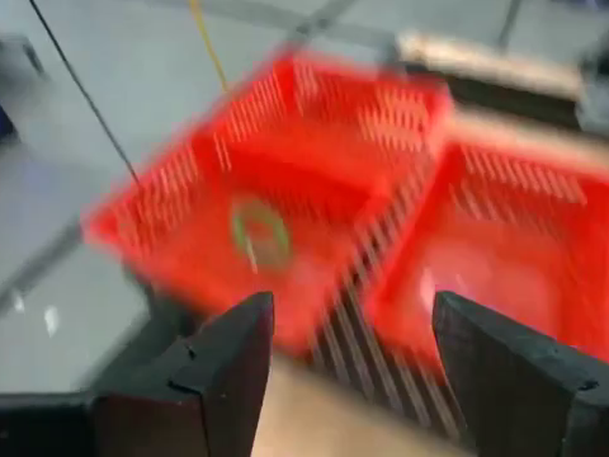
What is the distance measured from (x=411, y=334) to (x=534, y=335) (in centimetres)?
12.4

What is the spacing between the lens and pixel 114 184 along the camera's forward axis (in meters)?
1.81

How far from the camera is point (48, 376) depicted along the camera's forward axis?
1.30 meters

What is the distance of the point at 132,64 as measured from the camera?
96.13 inches

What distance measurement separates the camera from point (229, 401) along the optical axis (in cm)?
7.0

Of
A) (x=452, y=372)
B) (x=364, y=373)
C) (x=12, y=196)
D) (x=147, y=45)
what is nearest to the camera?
(x=452, y=372)

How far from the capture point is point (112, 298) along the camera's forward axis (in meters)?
1.46

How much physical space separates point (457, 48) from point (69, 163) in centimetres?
182.8

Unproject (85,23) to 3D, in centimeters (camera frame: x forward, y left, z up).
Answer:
(283.8, 149.3, 140.0)

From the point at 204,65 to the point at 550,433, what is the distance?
2583mm

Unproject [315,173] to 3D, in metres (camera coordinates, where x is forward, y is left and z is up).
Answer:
(0.272, -0.007, 0.036)

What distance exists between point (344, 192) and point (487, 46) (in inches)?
98.37

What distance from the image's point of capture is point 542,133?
0.55 m

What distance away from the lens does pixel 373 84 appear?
1.074 ft

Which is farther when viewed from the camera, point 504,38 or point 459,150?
point 504,38

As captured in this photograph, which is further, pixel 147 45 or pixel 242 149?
pixel 147 45

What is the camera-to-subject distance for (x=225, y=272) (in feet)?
0.90

